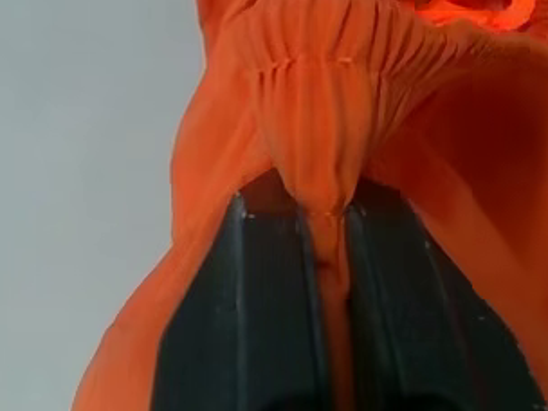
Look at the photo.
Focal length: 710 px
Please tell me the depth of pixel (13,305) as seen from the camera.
12.5 inches
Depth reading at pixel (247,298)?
2.7 inches
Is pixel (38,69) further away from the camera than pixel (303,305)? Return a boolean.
true
